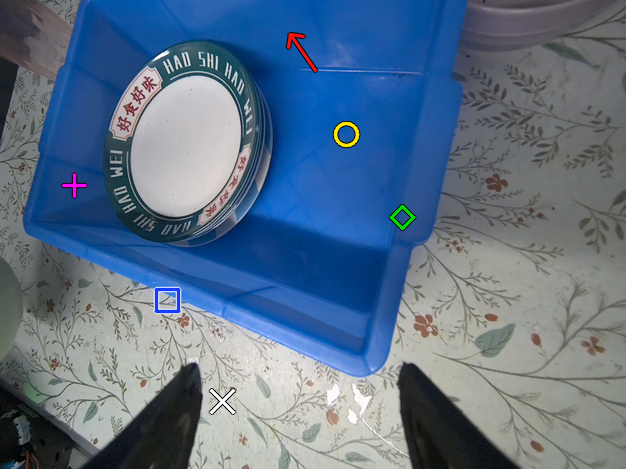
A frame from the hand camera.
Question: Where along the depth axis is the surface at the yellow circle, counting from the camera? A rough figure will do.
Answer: Roughly 26cm

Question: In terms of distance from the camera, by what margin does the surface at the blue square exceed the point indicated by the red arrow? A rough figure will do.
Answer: Roughly 8cm

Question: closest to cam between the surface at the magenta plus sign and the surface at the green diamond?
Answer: The surface at the green diamond

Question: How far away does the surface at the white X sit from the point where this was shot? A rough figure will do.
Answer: Roughly 28cm

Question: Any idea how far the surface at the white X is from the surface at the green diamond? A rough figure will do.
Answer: Roughly 26cm

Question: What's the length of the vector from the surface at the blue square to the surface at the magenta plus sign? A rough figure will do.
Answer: Roughly 16cm

